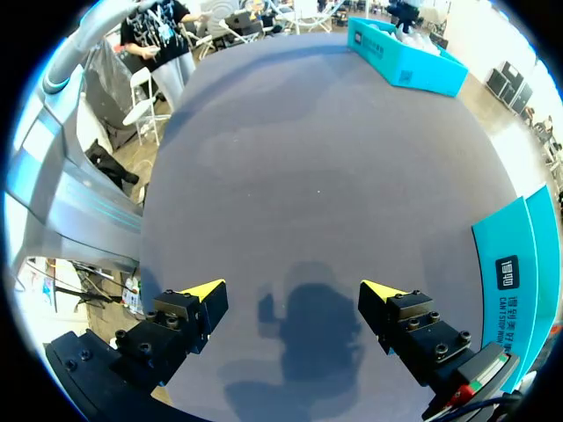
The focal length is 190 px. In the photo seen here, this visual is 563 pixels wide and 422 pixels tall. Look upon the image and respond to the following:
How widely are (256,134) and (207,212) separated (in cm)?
17.6

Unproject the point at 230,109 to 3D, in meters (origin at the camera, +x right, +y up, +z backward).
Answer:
(-0.151, 0.256, -0.372)

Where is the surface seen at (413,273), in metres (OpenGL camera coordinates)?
(0.175, -0.085, -0.222)

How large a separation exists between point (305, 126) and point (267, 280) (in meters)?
0.280

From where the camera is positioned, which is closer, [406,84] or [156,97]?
[406,84]

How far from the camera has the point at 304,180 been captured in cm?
28.6

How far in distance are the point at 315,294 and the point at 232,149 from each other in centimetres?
28.8

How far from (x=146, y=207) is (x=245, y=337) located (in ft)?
1.070

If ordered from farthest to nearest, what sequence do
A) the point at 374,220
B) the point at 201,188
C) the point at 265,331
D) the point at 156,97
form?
the point at 156,97 > the point at 201,188 > the point at 374,220 > the point at 265,331

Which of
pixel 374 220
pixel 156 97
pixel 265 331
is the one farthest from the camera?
pixel 156 97

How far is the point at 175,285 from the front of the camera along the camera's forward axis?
24.8cm

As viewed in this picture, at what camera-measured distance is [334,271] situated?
0.238 metres

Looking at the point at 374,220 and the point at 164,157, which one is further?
the point at 164,157

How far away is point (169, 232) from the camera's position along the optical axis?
281 mm

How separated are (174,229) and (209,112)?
0.990 feet

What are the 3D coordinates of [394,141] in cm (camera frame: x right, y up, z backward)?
(19.4, 14.5, -29.9)

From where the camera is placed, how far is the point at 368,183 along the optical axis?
0.275 metres

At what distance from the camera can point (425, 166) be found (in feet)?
0.905

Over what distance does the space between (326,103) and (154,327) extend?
43.7 centimetres

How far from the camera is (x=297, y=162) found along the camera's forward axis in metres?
0.299

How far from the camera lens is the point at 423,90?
1.180 ft

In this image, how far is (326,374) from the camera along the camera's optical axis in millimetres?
187

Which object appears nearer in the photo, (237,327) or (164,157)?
(237,327)
